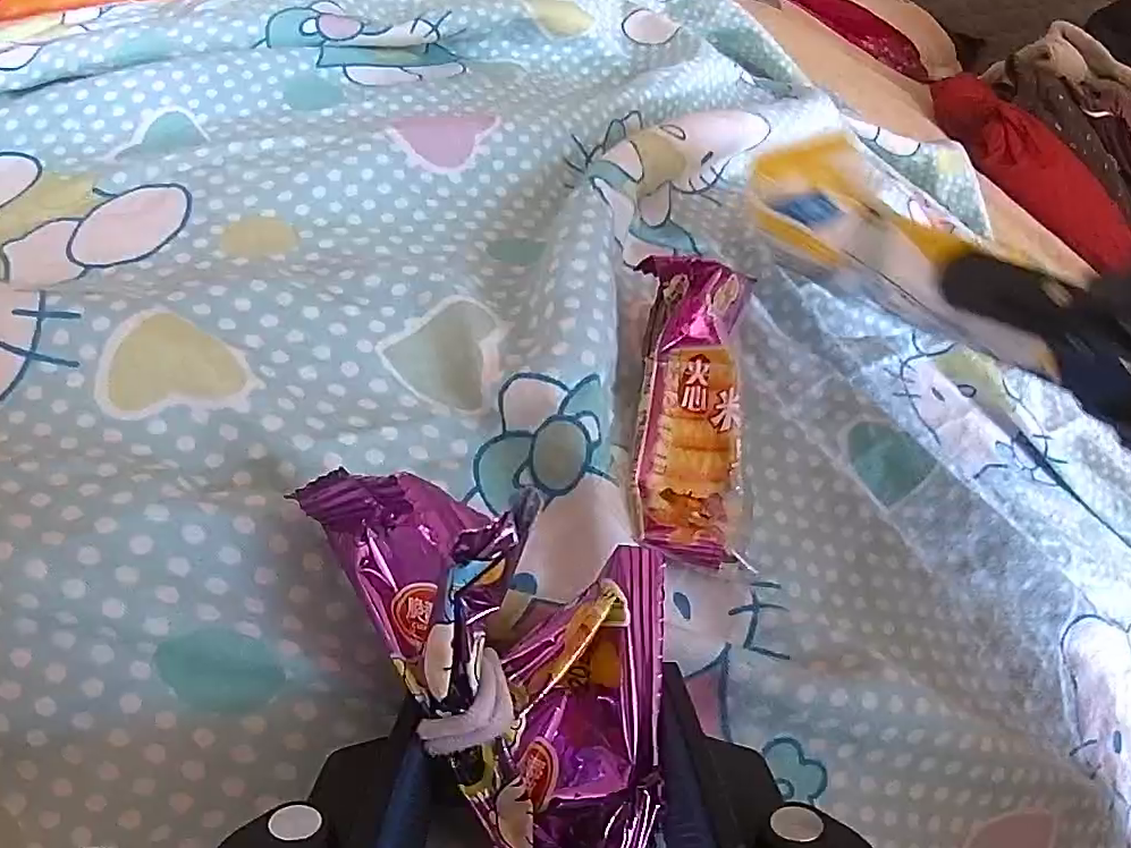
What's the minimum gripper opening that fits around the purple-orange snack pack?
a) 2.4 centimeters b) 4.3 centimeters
a
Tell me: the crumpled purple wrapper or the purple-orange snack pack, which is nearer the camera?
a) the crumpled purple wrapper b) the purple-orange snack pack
a
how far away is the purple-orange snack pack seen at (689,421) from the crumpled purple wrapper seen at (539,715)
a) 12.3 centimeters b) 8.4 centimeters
b
